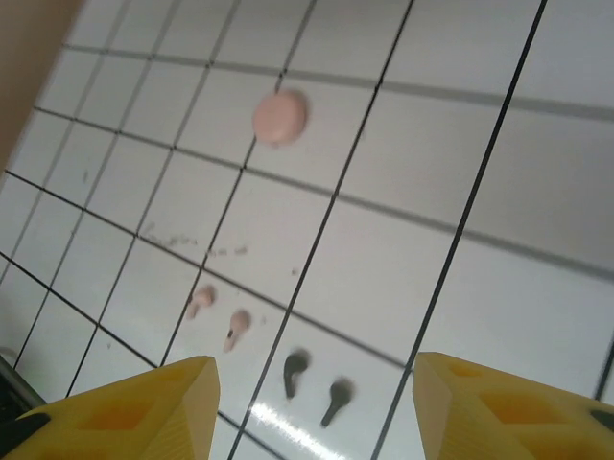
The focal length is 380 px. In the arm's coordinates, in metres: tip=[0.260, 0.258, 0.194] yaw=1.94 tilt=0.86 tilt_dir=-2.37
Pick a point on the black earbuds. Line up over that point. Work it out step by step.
Black earbuds: at (338, 394)
Where the gripper would land: (428, 359)
Offset right in the image ≈ -0.065 m
Offset up in the image ≈ -0.023 m
Image right, in the arm's axes = (cos(yaw), sin(yaw)) = (cos(1.94), sin(1.94)) = (-0.361, 0.933)
Image up, in the arm's axes = (-sin(yaw), cos(yaw)) = (-0.933, -0.361)
Move = offset right × image right + offset up × image up = -0.065 × (-0.361, 0.933) + (-0.023) × (-0.933, -0.361) = (0.045, -0.052) m
Target = tip + move = (0.260, 0.258) + (0.045, -0.052) = (0.305, 0.206) m
Length of the move = √(0.045² + (-0.052)²) = 0.069 m
Lined up already (within 0.02 m)? 0.069 ≥ 0.02, so no
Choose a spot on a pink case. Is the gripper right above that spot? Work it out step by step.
Pink case: at (280, 117)
Where the gripper would land: (428, 359)
Offset right in the image ≈ -0.099 m
Offset up in the image ≈ 0.204 m
Image right, in the arm's axes = (cos(yaw), sin(yaw)) = (cos(1.94), sin(1.94)) = (-0.361, 0.933)
Image up, in the arm's axes = (-sin(yaw), cos(yaw)) = (-0.933, -0.361)
Move = offset right × image right + offset up × image up = -0.099 × (-0.361, 0.933) + 0.204 × (-0.933, -0.361) = (-0.155, -0.166) m
Target = tip + move = (0.260, 0.258) + (-0.155, -0.166) = (0.105, 0.092) m
Length of the move = √((-0.155)² + (-0.166)²) = 0.227 m
Lined up (within 0.02 m)? 0.227 ≥ 0.02, so no
